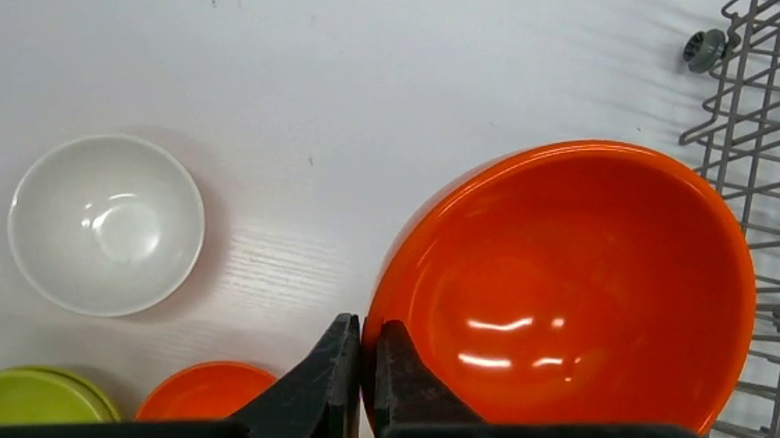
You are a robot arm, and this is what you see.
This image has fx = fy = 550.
Question: Looking at the picture, what's the actual width of the white bowl located at [106, 214]?
Answer: Approx. 11.7 centimeters.

Question: Depth of the dish rack from the viewer?
Answer: Approx. 44.8 centimeters.

Question: In the actual world, the red-orange bowl located at [573, 288] is how far from the dish rack located at [764, 138]?
Answer: Approx. 38.7 centimeters.

